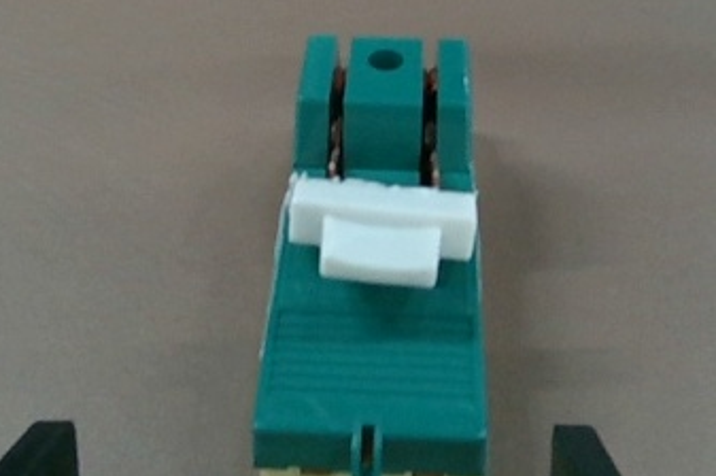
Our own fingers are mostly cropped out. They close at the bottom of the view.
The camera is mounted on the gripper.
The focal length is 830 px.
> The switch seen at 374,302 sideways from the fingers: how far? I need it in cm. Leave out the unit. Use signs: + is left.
-1.2
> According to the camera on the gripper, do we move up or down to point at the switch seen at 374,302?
up
